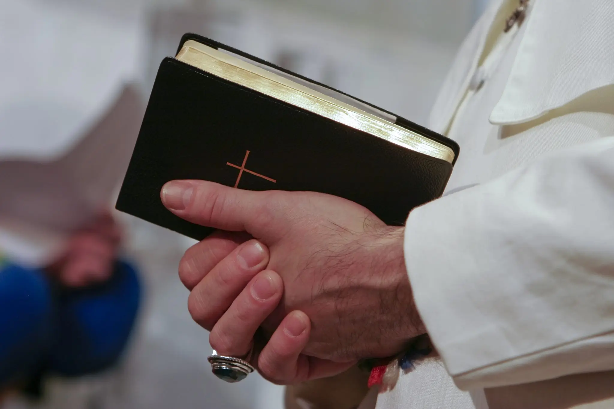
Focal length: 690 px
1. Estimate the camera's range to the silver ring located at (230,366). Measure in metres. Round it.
That's 0.33 m.
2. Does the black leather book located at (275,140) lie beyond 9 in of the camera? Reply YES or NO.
YES
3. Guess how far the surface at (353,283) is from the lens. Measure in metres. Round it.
It's roughly 0.29 m from the lens.
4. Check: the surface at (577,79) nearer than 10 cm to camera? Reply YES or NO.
NO
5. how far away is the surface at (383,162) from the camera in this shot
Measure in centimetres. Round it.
About 31 cm from the camera.
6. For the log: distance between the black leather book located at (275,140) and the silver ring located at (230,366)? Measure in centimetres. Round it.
About 11 cm, straight-line.
